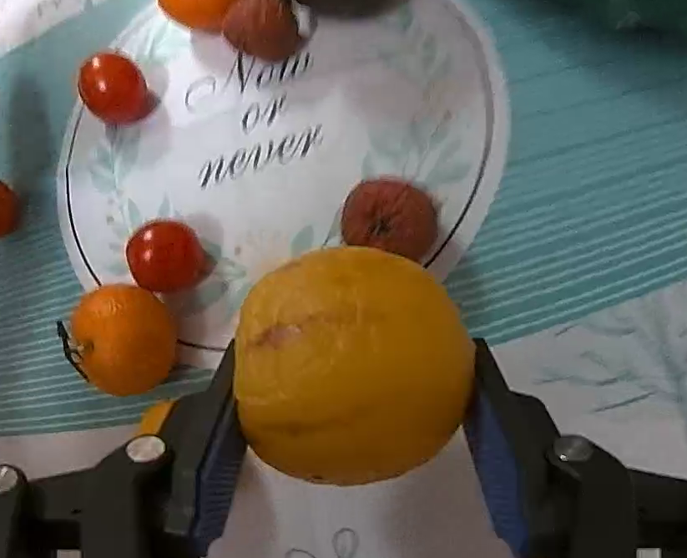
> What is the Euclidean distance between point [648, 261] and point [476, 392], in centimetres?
Around 9.9 cm.
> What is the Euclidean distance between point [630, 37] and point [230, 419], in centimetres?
Around 20.7 cm.
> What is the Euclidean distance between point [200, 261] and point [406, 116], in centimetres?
Around 9.4 cm.
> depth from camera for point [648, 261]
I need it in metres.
Around 0.155 m.
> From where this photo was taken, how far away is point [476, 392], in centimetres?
Around 10.1 cm.
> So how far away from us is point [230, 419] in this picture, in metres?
Around 0.093 m.
